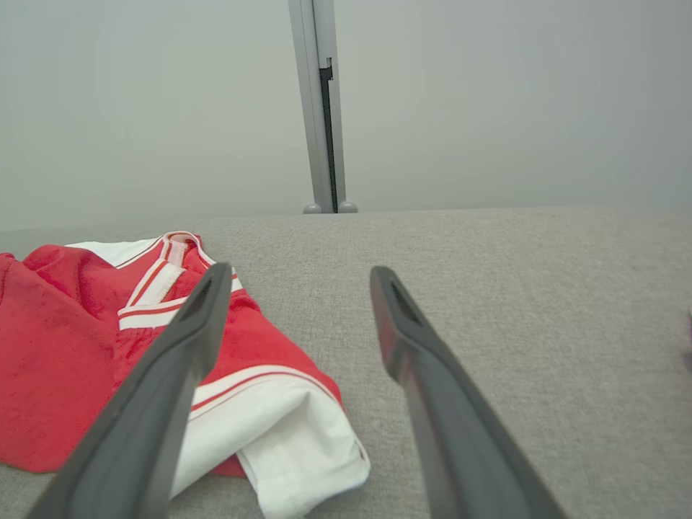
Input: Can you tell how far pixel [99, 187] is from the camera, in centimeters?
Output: Roughly 74.2 cm from the viewpoint.
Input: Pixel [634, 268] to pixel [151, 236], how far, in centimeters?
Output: 47.4 cm
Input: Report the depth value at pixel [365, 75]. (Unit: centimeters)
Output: I'd say 59.4 cm.
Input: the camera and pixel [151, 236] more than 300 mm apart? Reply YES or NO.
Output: YES
